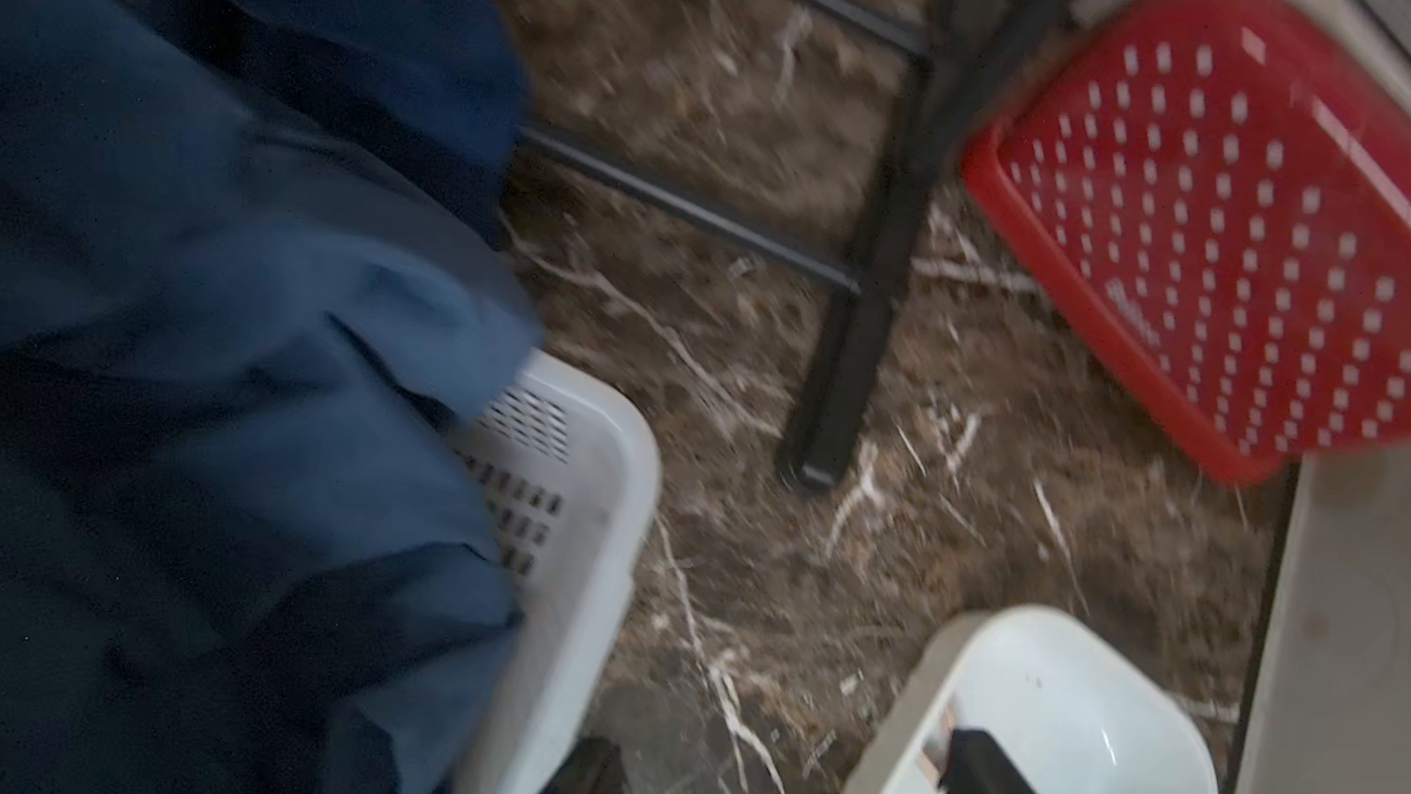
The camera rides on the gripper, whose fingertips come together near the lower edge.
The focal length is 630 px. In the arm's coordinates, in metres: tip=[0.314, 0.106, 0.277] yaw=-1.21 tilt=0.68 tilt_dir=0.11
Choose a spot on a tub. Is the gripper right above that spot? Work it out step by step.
Tub: pixel (1087, 727)
Going straight down, the gripper lands at: (690, 599)
Gap right in the picture ≈ 0.239 m
Gap up in the picture ≈ -0.071 m
Picture right, in the arm's axes = (cos(yaw), sin(yaw)) = (cos(-1.21), sin(-1.21)) = (0.353, -0.936)
Picture up, in the arm's axes = (-sin(yaw), cos(yaw)) = (0.936, 0.353)
Move = gap right · picture right + gap up · picture up = 0.239 · (0.353, -0.936) + (-0.071) · (0.936, 0.353) = (0.018, -0.249) m
Target = tip + move = (0.314, 0.106) + (0.018, -0.249) = (0.332, -0.143) m
Distance to move = √(0.018² + (-0.249)²) = 0.250 m
Lined up (within 0.02 m)? 0.250 ≥ 0.02, so no
